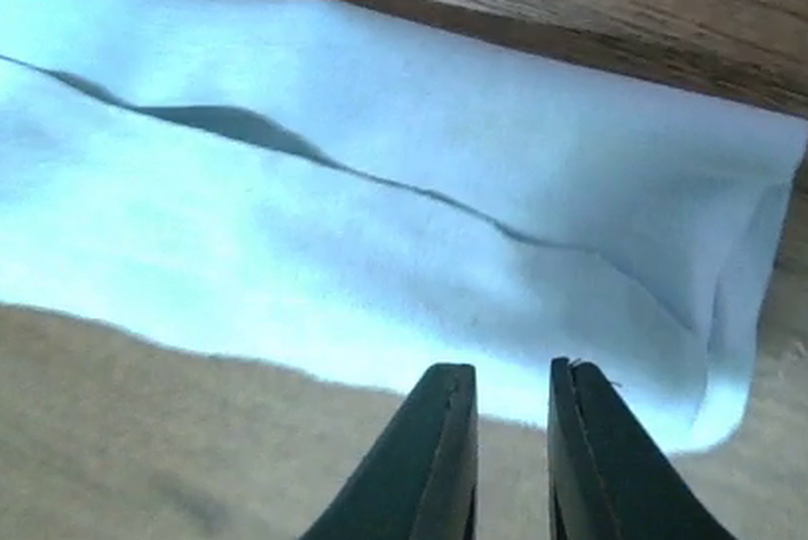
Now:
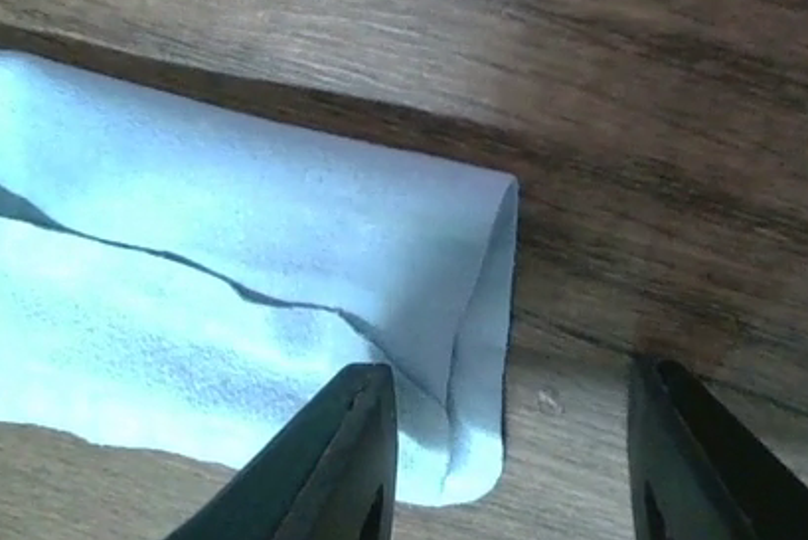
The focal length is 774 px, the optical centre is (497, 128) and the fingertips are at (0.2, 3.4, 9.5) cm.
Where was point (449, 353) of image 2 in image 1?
[712, 295]
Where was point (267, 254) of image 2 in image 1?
[537, 194]
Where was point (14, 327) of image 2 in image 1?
[272, 261]
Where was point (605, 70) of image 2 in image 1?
out of view
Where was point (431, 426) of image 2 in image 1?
[690, 365]
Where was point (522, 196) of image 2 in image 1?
[803, 143]
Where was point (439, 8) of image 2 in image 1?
out of view
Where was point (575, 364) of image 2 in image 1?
out of view
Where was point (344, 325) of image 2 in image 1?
[608, 265]
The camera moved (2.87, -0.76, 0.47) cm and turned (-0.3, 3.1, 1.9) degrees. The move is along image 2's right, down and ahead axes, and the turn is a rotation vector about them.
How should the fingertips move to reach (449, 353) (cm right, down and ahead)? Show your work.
Same point in image 1: (712, 295)
Lens distortion: small
Without the rotation = (712, 295) rotated by (0.3, -3.1, -1.9) degrees = (673, 282)
Shift in x = 673 - 449 = 224 px
Pixels from centre = 673 - 497 = 176 px
Depth = (focal length * move right - pixels from centre * move ahead) / shift = (774 * 2.87 - 176 * 0.47) / 224 = (2221.38 - 82.72) / 224 = 2138.66 / 224 = 9.5 cm
Right of the camera = (x - centre x) * depth / focal length = (449 - 497) * 9.5 / 774 = -0.6 cm
Down from the camera = (y - centre y) * depth / focal length = (353 - 128) * 9.5 / 774 = 2.8 cm
From the fingertips = (right, down, depth) - fingertips = (-0.6, 2.8, 9.5) - (0.2, 3.4, 9.5) = (-0.8, -0.6, 0.0) cm
Between the fingers? yes
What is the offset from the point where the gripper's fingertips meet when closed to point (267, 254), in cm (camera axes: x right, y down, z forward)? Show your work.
Same point in image 1: (537, 194)
Lens distortion: small
Without the rotation = (537, 194) rotated by (0.3, -3.1, -1.9) degrees = (497, 189)
Shift in x = 497 - 267 = 230 px
Pixels from centre = 497 - 497 = 0 px
Depth = (focal length * move right - pixels from centre * move ahead) / shift = (774 * 2.87 - 0 * 0.47) / 230 = (2221.38 - 0) / 230 = 2221.38 / 230 = 9.7 cm
Right of the camera = (x - centre x) * depth / focal length = (267 - 497) * 9.7 / 774 = -2.9 cm
Down from the camera = (y - centre y) * depth / focal length = (254 - 128) * 9.7 / 774 = 1.6 cm
From the fingertips = (right, down, depth) - fingertips = (-2.9, 1.6, 9.7) - (0.2, 3.4, 9.5) = (-3.1, -1.8, 0.2) cm
Between the fingers? maybe
